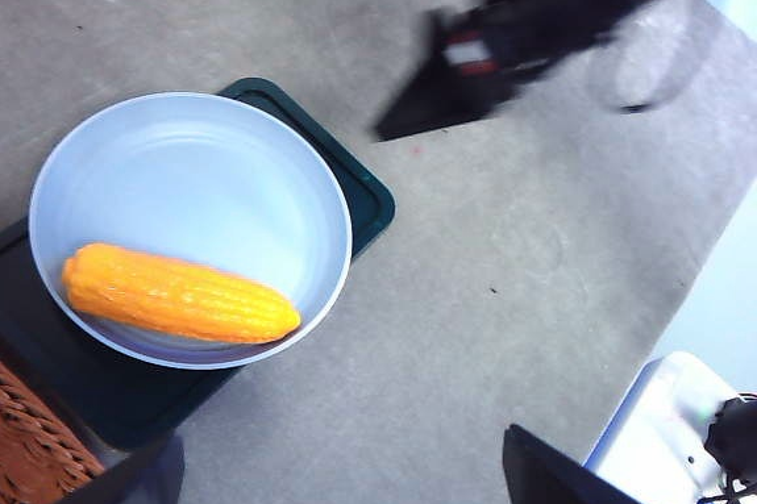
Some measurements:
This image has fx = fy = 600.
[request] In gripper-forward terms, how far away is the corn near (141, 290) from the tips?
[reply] 22 cm
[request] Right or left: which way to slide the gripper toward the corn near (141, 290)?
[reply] left
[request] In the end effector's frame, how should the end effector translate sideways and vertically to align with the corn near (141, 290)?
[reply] 12 cm to the left / 4 cm down
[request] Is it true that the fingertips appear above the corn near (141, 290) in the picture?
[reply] no
